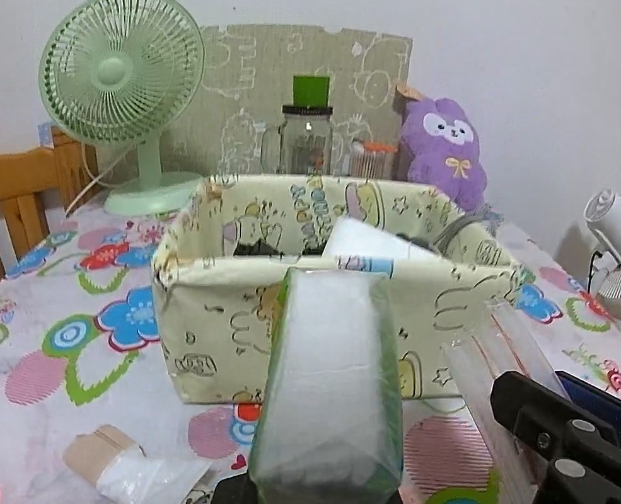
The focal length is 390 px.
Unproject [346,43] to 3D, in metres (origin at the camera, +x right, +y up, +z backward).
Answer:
(0.063, 0.375, -0.614)

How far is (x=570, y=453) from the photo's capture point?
0.213 ft

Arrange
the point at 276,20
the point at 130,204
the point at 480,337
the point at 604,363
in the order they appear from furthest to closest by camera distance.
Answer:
the point at 276,20
the point at 130,204
the point at 604,363
the point at 480,337

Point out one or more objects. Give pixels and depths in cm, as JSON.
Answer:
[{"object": "tissue pack", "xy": [330, 372], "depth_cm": 6.7}, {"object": "white pack", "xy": [374, 240], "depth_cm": 26.1}, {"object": "fabric bin", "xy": [236, 322], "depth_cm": 18.5}, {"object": "small crumpled white bag", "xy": [147, 482], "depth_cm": 15.1}]

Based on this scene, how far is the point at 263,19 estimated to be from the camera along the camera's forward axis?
584 millimetres

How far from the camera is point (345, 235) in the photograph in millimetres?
262

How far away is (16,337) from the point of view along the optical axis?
0.867 feet

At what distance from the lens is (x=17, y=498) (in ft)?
0.45

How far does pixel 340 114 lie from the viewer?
67.1 cm

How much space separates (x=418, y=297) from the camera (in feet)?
0.61

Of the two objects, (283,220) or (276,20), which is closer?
(283,220)

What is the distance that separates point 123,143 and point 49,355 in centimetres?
31.8

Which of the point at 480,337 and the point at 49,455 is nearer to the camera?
the point at 480,337

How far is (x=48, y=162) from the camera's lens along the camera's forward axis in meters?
0.60

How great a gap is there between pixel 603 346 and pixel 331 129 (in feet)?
1.48

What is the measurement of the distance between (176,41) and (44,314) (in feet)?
1.12

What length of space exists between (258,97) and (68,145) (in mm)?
345

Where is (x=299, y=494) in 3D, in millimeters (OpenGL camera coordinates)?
(-2, -41, -57)
